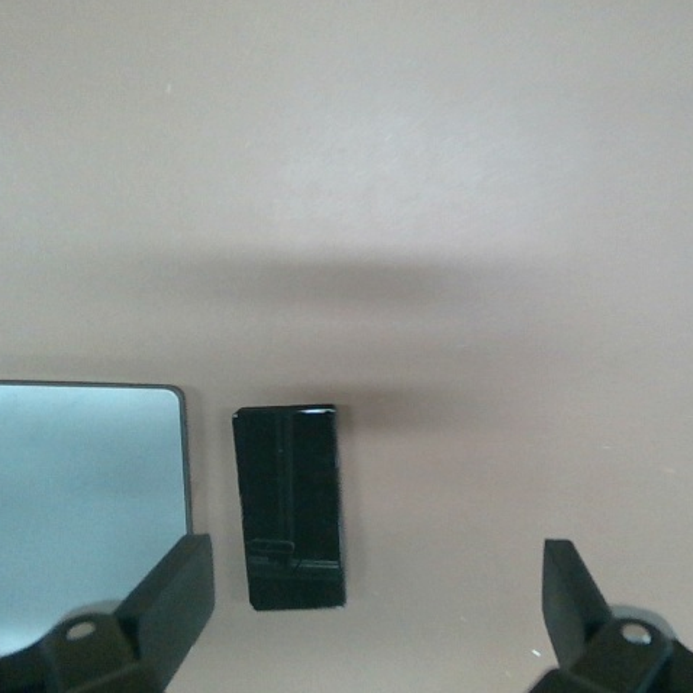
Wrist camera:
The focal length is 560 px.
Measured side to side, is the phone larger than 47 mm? yep
